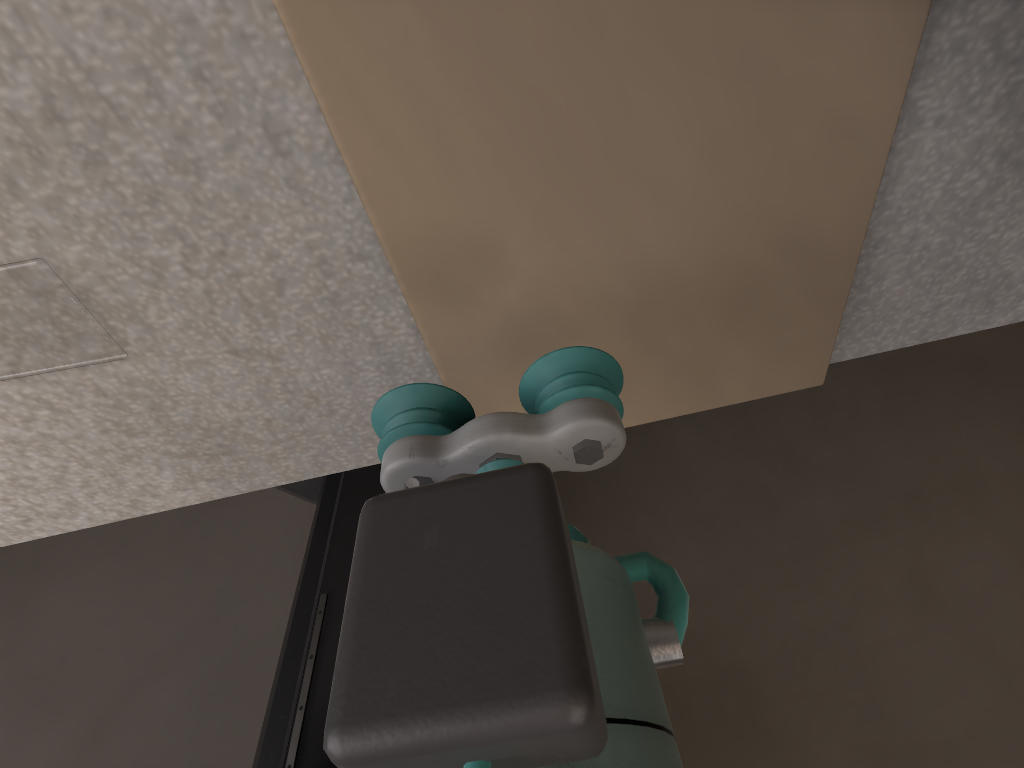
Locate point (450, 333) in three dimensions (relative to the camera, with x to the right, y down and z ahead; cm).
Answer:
(-2.5, -2.1, 20.2)

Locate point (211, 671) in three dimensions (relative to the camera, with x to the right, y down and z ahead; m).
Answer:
(-0.609, 0.582, 0.988)

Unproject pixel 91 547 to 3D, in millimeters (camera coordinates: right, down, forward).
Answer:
(-1134, 441, 1316)

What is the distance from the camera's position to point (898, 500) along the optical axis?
3.038 ft

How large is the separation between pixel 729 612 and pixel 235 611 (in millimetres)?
1019

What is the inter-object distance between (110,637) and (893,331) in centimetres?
151.2

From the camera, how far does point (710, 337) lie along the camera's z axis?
0.215 meters

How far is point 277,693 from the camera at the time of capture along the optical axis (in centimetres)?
64.2

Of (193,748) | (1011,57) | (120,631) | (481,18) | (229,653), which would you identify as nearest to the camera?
(481,18)

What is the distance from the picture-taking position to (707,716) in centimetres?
75.6

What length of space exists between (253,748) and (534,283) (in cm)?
107.4

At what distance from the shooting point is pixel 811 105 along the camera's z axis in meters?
0.155

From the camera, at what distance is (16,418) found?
0.215 meters

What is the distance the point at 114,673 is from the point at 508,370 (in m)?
1.325

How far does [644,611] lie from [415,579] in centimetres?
94.1

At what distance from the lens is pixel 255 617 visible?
3.457 feet

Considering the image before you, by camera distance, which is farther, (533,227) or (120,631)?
(120,631)

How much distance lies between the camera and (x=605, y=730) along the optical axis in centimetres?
6.2

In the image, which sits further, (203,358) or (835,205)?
(203,358)

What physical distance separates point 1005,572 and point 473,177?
1113 mm

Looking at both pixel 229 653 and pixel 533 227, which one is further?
pixel 229 653

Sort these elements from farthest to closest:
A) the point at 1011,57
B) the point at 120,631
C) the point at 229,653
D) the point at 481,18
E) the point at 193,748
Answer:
the point at 120,631 > the point at 229,653 > the point at 193,748 > the point at 1011,57 > the point at 481,18

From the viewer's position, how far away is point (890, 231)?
19.1 centimetres
